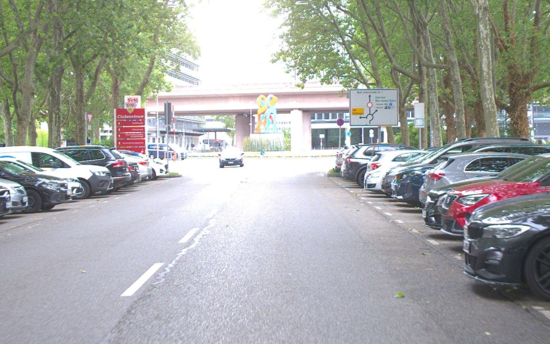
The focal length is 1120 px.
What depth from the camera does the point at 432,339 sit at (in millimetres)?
8845

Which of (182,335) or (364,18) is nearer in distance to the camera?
(182,335)

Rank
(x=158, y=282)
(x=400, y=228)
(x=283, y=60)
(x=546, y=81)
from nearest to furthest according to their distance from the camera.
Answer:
1. (x=158, y=282)
2. (x=400, y=228)
3. (x=283, y=60)
4. (x=546, y=81)

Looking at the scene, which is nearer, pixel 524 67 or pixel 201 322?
pixel 201 322

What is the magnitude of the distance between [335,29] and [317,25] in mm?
1672

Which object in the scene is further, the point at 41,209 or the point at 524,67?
the point at 524,67

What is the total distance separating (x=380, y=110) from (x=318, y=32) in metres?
17.4

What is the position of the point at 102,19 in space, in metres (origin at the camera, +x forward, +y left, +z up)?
(48.34, 7.46, 6.54)

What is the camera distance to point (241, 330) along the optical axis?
30.3 ft

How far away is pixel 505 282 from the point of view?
35.5ft

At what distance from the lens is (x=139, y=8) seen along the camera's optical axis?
59169 millimetres

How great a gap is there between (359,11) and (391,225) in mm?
48998

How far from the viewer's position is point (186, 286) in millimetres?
12181

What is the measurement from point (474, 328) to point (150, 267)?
5728 mm

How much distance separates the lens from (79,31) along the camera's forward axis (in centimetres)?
5412

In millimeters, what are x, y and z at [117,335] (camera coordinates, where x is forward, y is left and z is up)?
(8954, 1254, -1295)

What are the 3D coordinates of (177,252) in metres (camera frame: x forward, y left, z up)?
(16.05, 1.40, -1.14)

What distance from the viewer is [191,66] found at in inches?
2935

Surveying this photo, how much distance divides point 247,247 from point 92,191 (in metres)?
19.8

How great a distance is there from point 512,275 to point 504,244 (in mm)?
322

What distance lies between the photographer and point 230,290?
38.8 ft

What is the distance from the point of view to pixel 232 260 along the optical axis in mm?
14889

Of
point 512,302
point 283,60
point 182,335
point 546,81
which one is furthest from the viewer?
point 546,81
